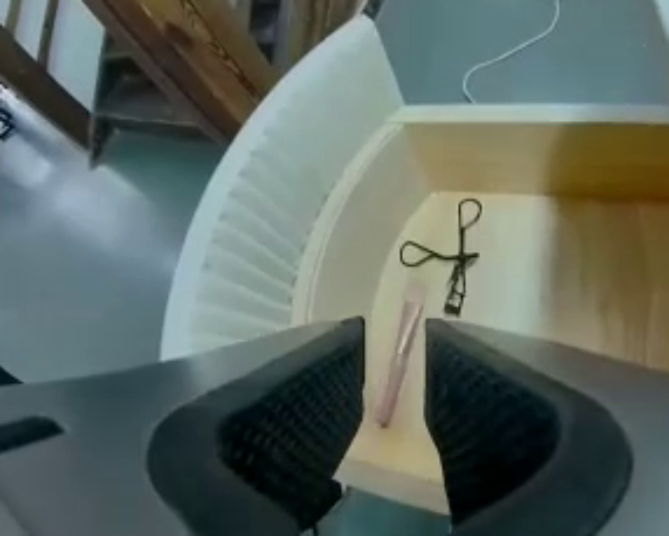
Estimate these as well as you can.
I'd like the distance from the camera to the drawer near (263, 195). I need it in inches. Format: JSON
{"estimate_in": 7.1}

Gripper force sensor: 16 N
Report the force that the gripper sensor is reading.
The gripper force sensor reads 16 N.

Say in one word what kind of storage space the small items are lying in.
Drawer

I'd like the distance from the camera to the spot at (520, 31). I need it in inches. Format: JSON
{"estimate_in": 34.7}

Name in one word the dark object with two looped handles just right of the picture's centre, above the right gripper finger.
Curler

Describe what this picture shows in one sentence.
A two-fingered gripper is poised over an open wooden drawer with a white curved front, which holds a dark eyelash curler and a slim pink stick-like item.

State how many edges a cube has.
Twelve edges

